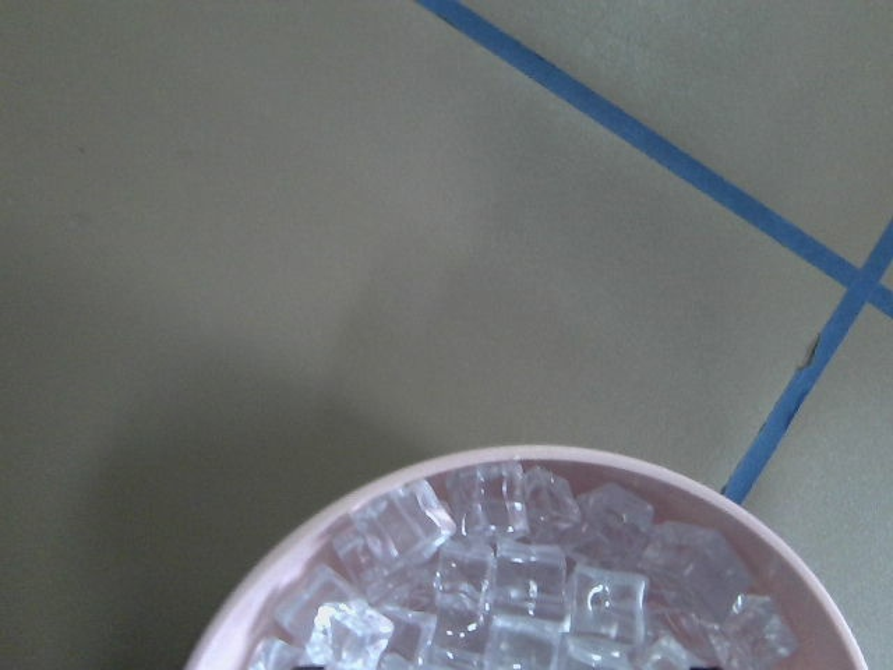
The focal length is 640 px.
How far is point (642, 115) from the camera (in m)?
0.276
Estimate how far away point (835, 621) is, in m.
0.178
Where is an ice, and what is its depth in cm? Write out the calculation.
Pixel: (606, 599)
Endpoints: (566, 597), (643, 611)
Apparent size = sqrt((643 - 566)^2 + (611 - 597)^2) = 78 px
Physical size: about 2.6 cm
Depth = focal length * physical size / apparent size = 640 * 2.6 / 78 = 21.3 cm
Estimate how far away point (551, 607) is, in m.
0.213
